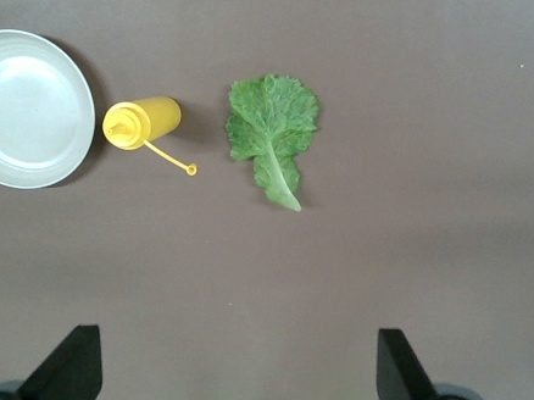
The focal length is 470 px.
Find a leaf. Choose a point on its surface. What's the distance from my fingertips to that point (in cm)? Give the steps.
Where the fingertips would meet: pixel (243, 339), depth ≈ 16.4 cm
Leaf: pixel (272, 125), depth ≈ 58.0 cm
Forward = object depth − fingertip depth = 58.0 − 16.4 = 41.6 cm
Right of the fingertips ≈ 0.8 cm
Down from the fingertips ≈ -11.2 cm
Distance = √(forward² + right² + down²) = √(41.6² + 0.8² + (-11.2)²) = 43.1 cm
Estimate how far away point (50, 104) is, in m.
0.604
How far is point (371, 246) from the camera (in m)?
0.632
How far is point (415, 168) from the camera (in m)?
0.607
